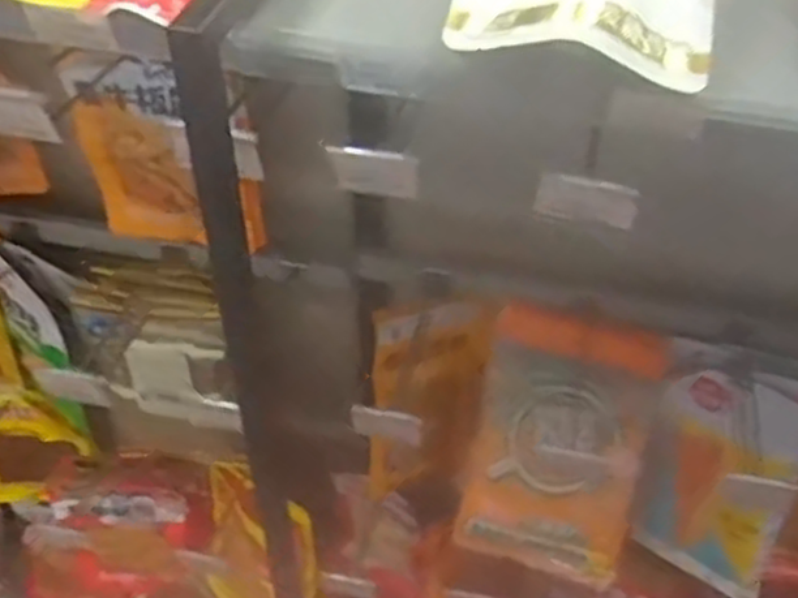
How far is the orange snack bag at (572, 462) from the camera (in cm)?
98.9
